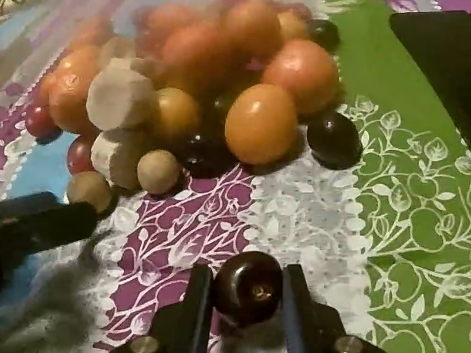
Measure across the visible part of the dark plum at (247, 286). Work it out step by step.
Actual size ≈ 2.5 cm
Edge pixels: (247, 251), (247, 326)
Size in pixels = 326 − 251 = 75 px
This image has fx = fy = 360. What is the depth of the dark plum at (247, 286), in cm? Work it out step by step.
Depth = focal length × actual size ÷ size in pixels = 360 × 2.5 ÷ 75 = 12.0 cm
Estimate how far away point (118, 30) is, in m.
0.365
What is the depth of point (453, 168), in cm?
15.0
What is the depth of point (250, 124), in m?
0.169
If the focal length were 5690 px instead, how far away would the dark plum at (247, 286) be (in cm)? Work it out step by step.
Depth = focal length × actual size ÷ size in pixels = 5690 × 2.5 ÷ 75 = 189.7 cm
